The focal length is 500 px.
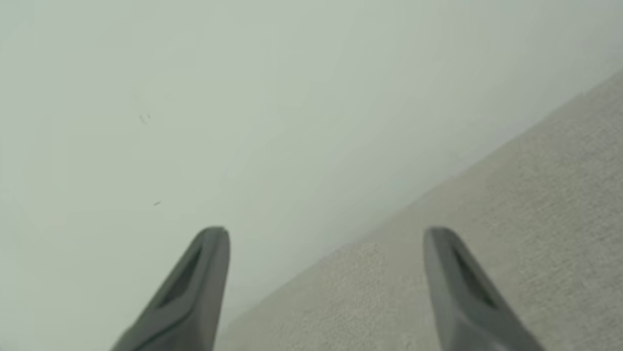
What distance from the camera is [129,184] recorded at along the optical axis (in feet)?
2.43

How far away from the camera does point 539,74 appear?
56.1 centimetres

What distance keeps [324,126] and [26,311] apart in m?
0.71

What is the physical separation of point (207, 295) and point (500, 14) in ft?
1.78

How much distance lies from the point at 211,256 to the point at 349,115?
1.784 ft

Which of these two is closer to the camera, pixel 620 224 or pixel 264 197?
pixel 620 224

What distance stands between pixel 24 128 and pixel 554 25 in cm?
71.6

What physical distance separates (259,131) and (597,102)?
406mm

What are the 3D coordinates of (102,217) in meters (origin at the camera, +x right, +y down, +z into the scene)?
(-0.331, 0.067, 0.782)

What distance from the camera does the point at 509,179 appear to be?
0.38m

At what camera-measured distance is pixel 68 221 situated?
0.80 m

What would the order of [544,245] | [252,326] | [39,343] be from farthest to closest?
1. [39,343]
2. [252,326]
3. [544,245]

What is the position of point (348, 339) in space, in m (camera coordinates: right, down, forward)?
(0.028, 0.124, 0.363)

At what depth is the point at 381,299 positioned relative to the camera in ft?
1.22

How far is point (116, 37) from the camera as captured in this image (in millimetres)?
640

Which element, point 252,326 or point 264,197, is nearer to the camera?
point 252,326

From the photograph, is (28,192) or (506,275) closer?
(506,275)

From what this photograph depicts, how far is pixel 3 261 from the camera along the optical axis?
87.7 centimetres

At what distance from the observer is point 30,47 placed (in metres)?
0.67

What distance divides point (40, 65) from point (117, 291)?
0.40 metres

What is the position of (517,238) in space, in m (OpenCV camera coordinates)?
(0.133, 0.040, 0.311)

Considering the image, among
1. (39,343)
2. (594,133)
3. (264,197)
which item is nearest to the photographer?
(594,133)

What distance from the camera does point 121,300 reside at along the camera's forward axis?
866mm
